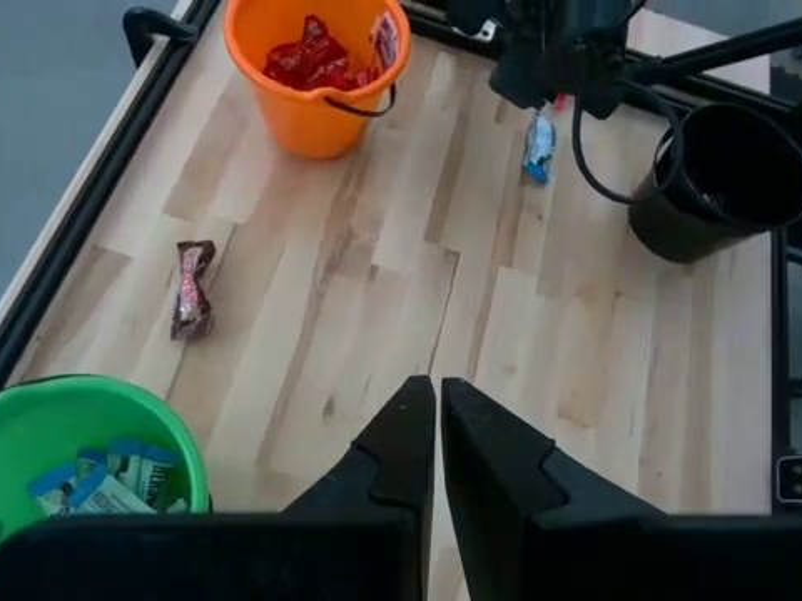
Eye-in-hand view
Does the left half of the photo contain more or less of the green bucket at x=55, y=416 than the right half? more
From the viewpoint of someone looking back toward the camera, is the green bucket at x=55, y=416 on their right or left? right
